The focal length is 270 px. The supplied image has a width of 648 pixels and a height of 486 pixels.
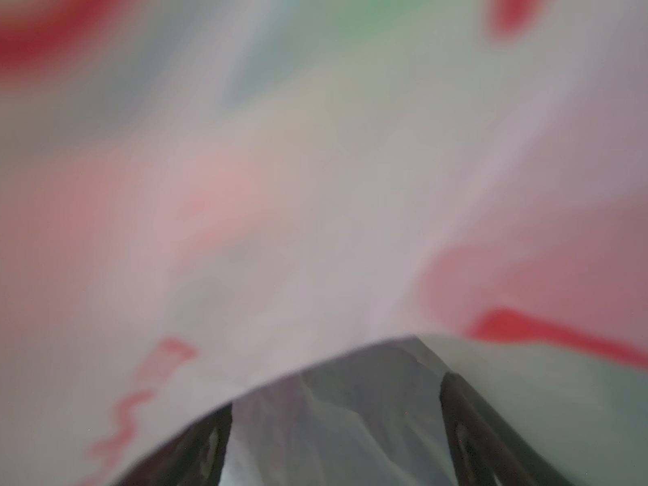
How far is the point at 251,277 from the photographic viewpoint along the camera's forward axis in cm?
14.4

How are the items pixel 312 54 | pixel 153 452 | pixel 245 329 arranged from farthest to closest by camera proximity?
pixel 312 54 → pixel 245 329 → pixel 153 452

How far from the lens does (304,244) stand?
0.482ft

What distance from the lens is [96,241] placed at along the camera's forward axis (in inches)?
5.81

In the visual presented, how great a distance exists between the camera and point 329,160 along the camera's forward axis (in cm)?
15.6

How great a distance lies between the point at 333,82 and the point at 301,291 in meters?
0.119

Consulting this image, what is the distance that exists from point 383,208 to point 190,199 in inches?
4.20

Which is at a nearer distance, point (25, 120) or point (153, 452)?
point (153, 452)

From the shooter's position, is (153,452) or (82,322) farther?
(82,322)

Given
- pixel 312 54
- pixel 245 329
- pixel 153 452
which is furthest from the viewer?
pixel 312 54

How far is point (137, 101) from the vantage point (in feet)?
0.531

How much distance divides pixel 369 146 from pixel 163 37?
14.4 cm

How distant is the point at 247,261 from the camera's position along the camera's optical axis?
0.146 m

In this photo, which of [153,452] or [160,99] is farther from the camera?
[160,99]

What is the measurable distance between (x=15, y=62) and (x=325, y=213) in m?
0.209

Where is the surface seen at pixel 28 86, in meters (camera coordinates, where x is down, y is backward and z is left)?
(-0.087, -0.165, 0.176)

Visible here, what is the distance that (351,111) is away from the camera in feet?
0.530

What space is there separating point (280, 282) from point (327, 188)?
0.055m

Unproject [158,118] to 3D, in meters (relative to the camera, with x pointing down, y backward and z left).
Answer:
(-0.068, -0.160, 0.097)

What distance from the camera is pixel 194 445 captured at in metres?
0.070

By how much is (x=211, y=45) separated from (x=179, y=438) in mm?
191

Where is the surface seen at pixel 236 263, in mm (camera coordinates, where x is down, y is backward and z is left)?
(10, -146, 46)

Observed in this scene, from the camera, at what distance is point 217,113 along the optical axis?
16.0 centimetres
